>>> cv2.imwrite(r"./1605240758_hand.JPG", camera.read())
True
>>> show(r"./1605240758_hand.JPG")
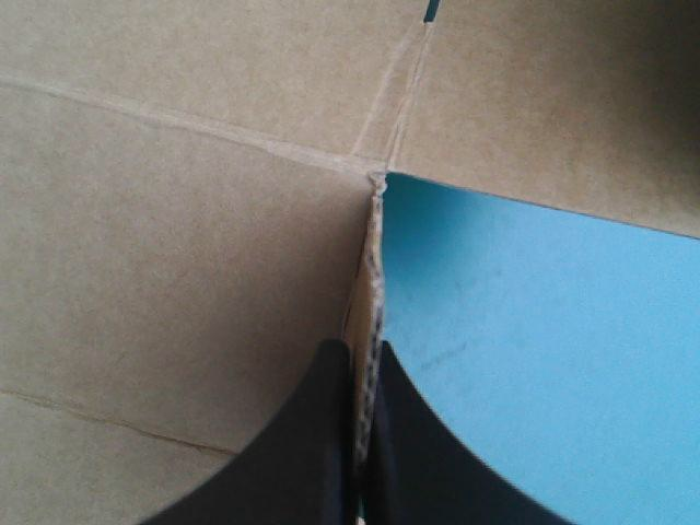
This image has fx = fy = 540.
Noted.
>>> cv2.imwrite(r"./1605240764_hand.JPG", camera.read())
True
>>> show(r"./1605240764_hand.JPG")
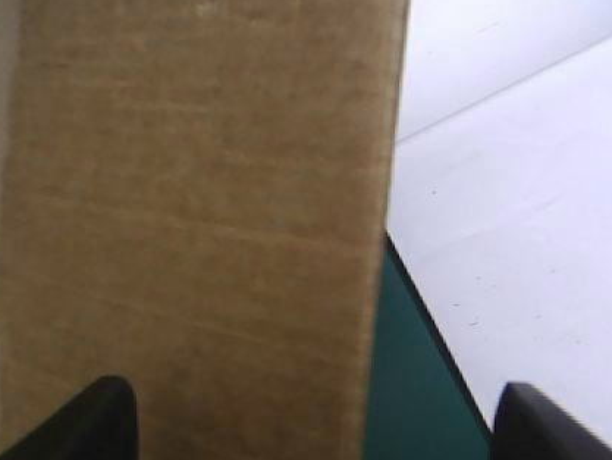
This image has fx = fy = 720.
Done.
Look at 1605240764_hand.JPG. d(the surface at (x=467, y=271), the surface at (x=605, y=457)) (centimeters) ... 15
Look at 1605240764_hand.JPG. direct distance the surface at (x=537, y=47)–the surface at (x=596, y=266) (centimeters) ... 8
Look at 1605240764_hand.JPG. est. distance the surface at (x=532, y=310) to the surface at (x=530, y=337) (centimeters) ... 1
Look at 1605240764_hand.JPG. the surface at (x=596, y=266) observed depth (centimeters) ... 24
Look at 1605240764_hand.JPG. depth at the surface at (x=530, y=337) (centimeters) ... 24
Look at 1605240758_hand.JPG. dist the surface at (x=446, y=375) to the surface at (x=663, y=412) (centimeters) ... 12
